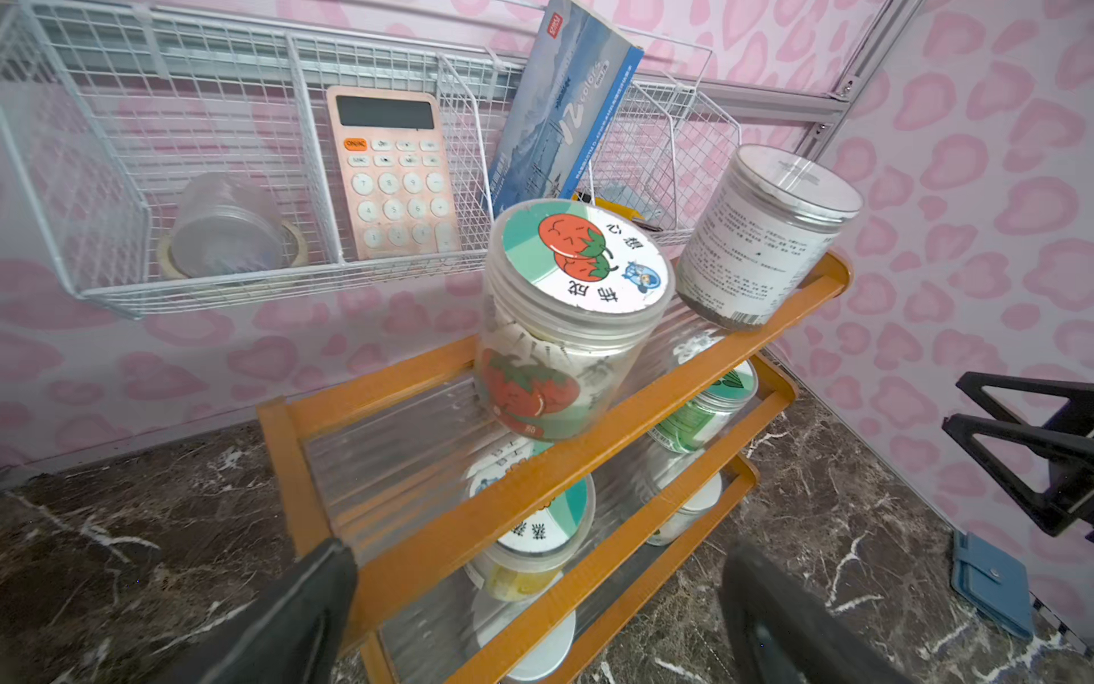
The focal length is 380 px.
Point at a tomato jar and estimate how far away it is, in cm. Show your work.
Location: (579, 276)
Edge pixels: (484, 305), (645, 339)
Size in the image = sqrt((645 - 484)^2 + (339 - 305)^2) = 165 px
Physical size: about 6.9 cm
Distance = focal length * physical size / size in the image = 380 * 6.9 / 165 = 15.9 cm
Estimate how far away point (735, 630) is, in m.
0.090
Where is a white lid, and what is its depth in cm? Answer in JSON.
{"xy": [799, 183], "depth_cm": 24.3}
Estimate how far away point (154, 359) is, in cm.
41.2
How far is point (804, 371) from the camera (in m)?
0.814
